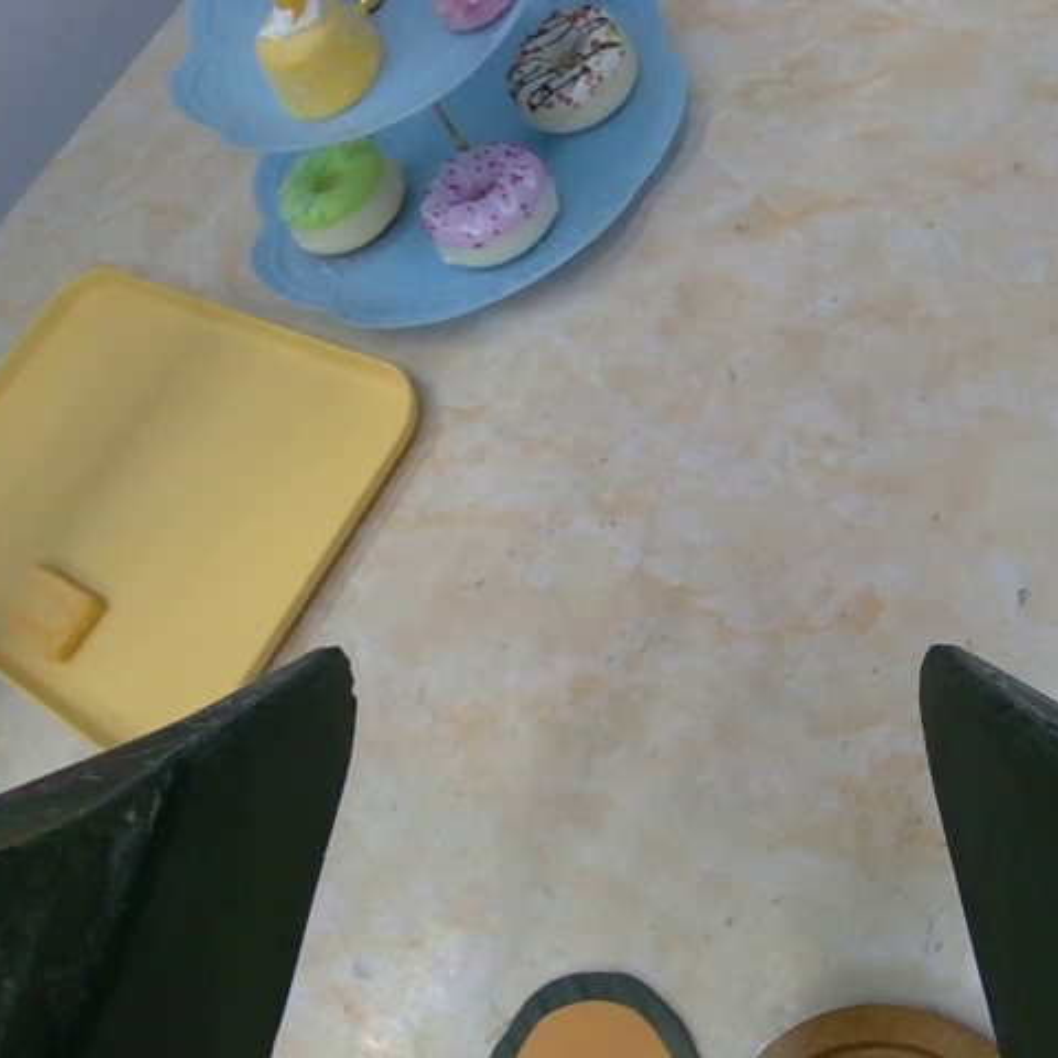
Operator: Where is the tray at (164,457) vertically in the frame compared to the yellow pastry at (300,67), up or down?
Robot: down
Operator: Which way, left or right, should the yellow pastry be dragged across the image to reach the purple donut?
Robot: right
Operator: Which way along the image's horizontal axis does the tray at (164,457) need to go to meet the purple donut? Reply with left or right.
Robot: right
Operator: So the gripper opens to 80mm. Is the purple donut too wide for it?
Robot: no
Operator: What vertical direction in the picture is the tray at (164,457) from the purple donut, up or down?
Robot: down
